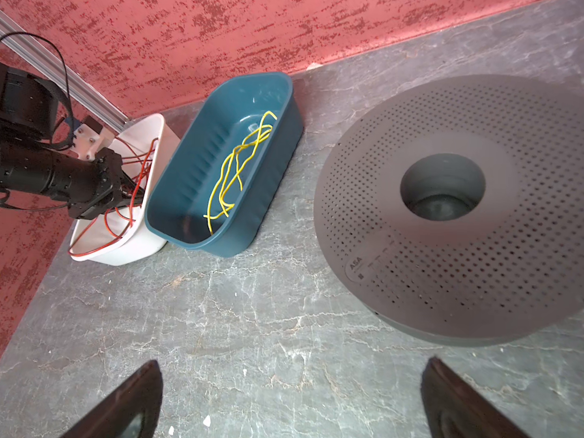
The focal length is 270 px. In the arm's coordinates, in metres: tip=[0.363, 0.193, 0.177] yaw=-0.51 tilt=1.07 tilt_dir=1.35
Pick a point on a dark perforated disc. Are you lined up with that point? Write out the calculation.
Dark perforated disc: at (487, 262)
Going straight down, the gripper lands at: (376, 385)
Offset right in the picture ~ 0.090 m
Offset up in the picture ~ 0.060 m
Picture right, in the arm's axes = (cos(yaw), sin(yaw)) = (cos(-0.51), sin(-0.51)) = (0.873, -0.488)
Picture up, in the arm's axes = (-sin(yaw), cos(yaw)) = (0.488, 0.873)
Move = offset right * picture right + offset up * picture up = 0.090 * (0.873, -0.488) + 0.060 * (0.488, 0.873) = (0.108, 0.008) m
Target = tip + move = (0.363, 0.193) + (0.108, 0.008) = (0.471, 0.201) m
Distance to move = sqrt(0.108**2 + 0.008**2) = 0.108 m
Lined up (within 0.02 m)? 0.108 >= 0.02, so no
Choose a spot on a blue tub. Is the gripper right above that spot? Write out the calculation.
Blue tub: at (270, 187)
Going straight down, the gripper lands at: (376, 385)
Offset right in the picture ~ -0.090 m
Offset up in the picture ~ 0.205 m
Picture right, in the arm's axes = (cos(yaw), sin(yaw)) = (cos(-0.51), sin(-0.51)) = (0.873, -0.488)
Picture up, in the arm's axes = (-sin(yaw), cos(yaw)) = (0.488, 0.873)
Move = offset right * picture right + offset up * picture up = -0.090 * (0.873, -0.488) + 0.205 * (0.488, 0.873) = (0.021, 0.223) m
Target = tip + move = (0.363, 0.193) + (0.021, 0.223) = (0.384, 0.416) m
Distance to move = sqrt(0.021**2 + 0.223**2) = 0.224 m
Lined up (within 0.02 m)? 0.224 >= 0.02, so no
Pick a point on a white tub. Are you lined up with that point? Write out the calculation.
White tub: at (127, 251)
Going straight down, the gripper lands at: (376, 385)
Offset right in the picture ~ -0.316 m
Offset up in the picture ~ 0.163 m
Picture right, in the arm's axes = (cos(yaw), sin(yaw)) = (cos(-0.51), sin(-0.51)) = (0.873, -0.488)
Picture up, in the arm's axes = (-sin(yaw), cos(yaw)) = (0.488, 0.873)
Move = offset right * picture right + offset up * picture up = -0.316 * (0.873, -0.488) + 0.163 * (0.488, 0.873) = (-0.196, 0.297) m
Target = tip + move = (0.363, 0.193) + (-0.196, 0.297) = (0.167, 0.490) m
Distance to move = sqrt((-0.196)**2 + 0.297**2) = 0.356 m
Lined up (within 0.02 m)? 0.356 >= 0.02, so no
